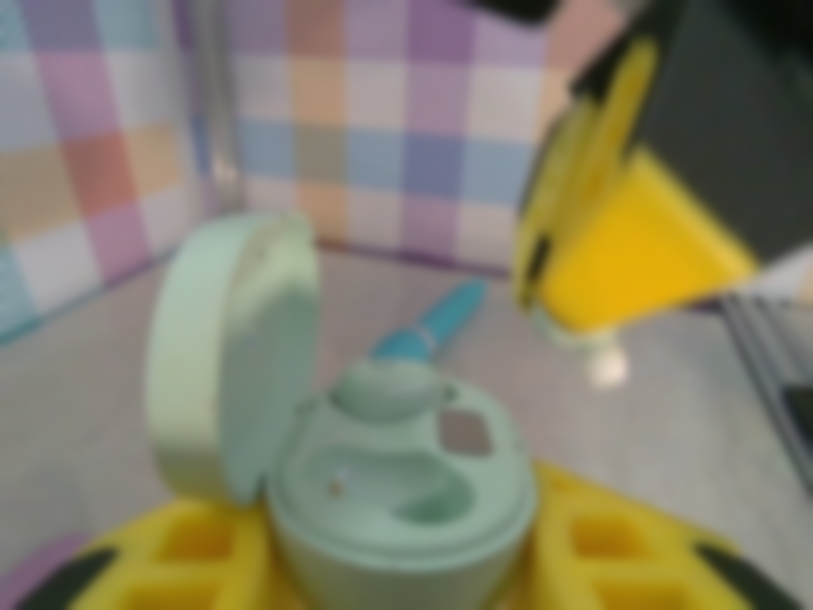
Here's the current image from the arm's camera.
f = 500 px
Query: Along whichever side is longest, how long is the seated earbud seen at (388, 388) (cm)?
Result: 2.0 cm
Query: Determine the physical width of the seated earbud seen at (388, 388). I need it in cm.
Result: 1.1 cm
